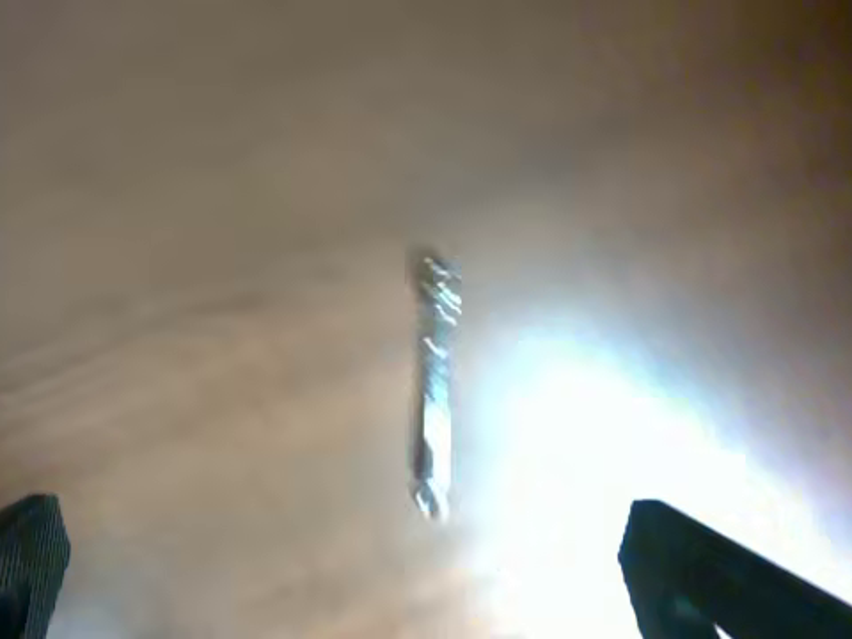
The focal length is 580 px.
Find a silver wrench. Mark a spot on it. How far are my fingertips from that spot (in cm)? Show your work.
Where the fingertips would meet: pixel (341, 529), depth ≈ 9.5 cm
Silver wrench: pixel (432, 380), depth ≈ 36.7 cm
Forward = object depth − fingertip depth = 36.7 − 9.5 = 27.2 cm
Right of the fingertips ≈ 5.7 cm
Down from the fingertips ≈ 0.5 cm
Straight-line distance = √(forward² + right² + down²) = √(27.2² + 5.7² + 0.5²) = 27.8 cm
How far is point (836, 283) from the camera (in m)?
0.37
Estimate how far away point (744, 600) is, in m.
0.07
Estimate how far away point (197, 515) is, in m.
0.38
